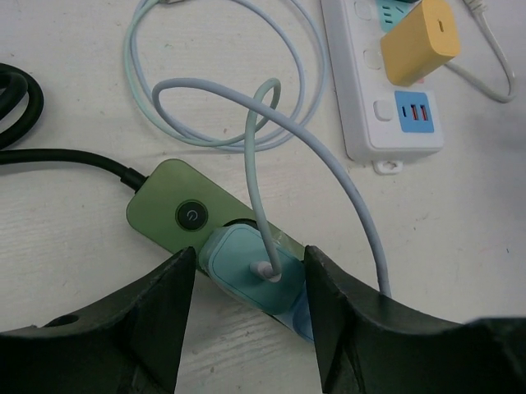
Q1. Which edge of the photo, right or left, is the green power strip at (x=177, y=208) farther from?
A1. right

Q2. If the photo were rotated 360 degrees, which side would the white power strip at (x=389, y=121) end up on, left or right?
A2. right

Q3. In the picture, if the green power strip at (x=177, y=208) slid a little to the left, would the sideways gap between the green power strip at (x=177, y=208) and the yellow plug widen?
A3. yes

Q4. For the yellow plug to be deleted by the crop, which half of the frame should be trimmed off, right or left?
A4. right

